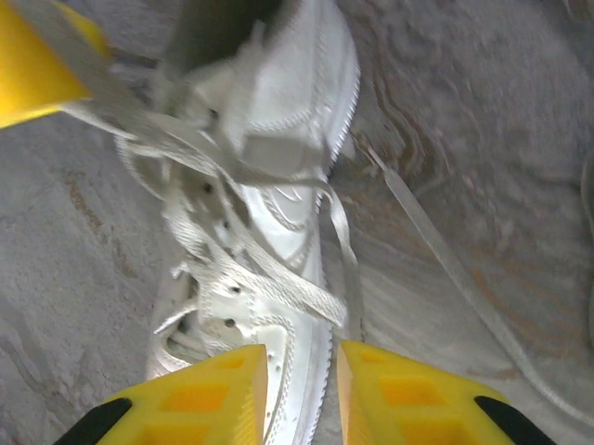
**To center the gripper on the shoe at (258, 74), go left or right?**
left

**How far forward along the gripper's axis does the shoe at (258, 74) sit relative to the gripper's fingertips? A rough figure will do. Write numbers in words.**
seven centimetres

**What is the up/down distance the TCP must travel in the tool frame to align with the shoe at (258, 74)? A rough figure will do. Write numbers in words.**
up by six centimetres

